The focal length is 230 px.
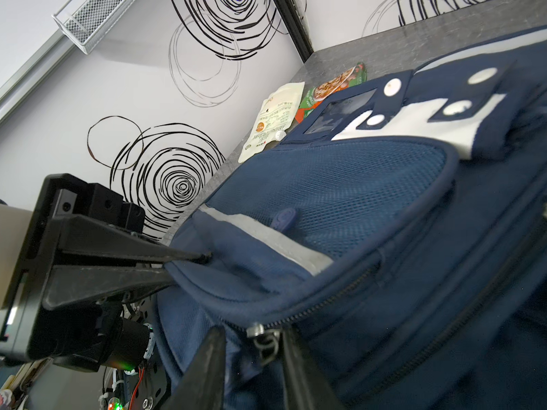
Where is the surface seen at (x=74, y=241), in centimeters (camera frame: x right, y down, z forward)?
(-11.2, 1.9, 11.8)

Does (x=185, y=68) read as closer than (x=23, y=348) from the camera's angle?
No

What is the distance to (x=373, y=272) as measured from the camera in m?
0.092

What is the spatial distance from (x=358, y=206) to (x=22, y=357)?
0.179 meters

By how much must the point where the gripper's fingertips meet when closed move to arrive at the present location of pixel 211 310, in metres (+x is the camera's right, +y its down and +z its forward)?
(-0.015, -0.008, 0.000)

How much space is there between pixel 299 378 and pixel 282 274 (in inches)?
1.60

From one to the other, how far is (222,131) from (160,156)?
0.187 meters

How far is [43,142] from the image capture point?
43.9cm

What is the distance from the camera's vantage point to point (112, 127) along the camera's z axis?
502 millimetres

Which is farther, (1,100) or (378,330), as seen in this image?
(1,100)

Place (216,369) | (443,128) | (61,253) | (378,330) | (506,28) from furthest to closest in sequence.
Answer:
(506,28) → (443,128) → (61,253) → (378,330) → (216,369)

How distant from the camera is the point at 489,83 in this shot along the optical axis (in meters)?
0.143

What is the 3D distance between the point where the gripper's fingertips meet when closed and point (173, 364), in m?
0.049

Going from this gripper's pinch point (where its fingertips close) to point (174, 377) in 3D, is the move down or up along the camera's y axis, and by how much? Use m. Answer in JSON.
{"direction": "down", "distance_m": 0.027}

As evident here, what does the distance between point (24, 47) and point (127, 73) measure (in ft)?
0.560

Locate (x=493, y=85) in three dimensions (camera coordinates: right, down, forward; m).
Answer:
(0.121, -0.062, 0.139)

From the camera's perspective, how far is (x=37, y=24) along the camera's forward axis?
384mm

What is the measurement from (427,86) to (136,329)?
1.500 feet

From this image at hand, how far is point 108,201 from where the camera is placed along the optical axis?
0.165 m

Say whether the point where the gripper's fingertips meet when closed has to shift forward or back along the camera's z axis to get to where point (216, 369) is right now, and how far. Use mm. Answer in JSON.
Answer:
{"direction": "back", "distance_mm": 25}

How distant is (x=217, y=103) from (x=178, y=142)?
15.0cm

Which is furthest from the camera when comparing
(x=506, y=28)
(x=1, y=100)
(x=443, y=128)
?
(x=1, y=100)

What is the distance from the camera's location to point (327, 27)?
646 mm

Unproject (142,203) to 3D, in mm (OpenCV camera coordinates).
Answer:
(-355, -4, 586)

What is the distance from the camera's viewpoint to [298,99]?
54.6 cm

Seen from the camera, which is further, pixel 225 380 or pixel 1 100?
pixel 1 100

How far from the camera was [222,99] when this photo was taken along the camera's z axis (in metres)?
0.630
